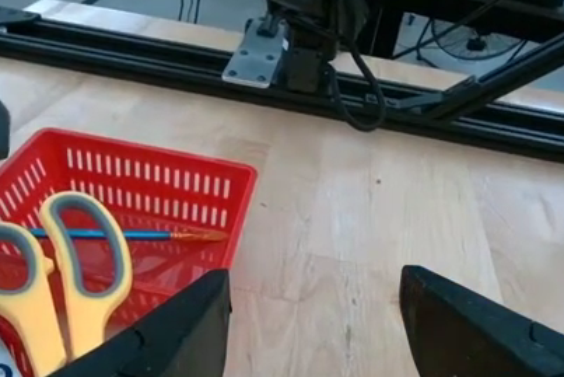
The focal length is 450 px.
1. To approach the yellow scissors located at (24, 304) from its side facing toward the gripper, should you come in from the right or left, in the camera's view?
right
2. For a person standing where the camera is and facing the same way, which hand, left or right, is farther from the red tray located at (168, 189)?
right
